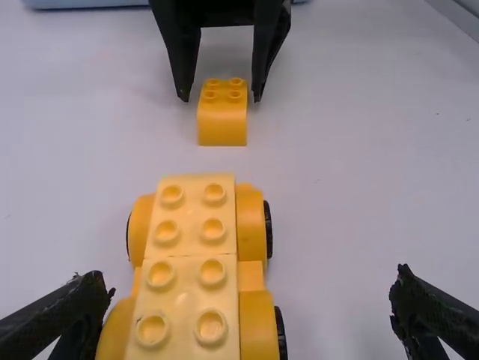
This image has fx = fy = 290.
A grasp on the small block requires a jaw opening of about 31 millimetres.
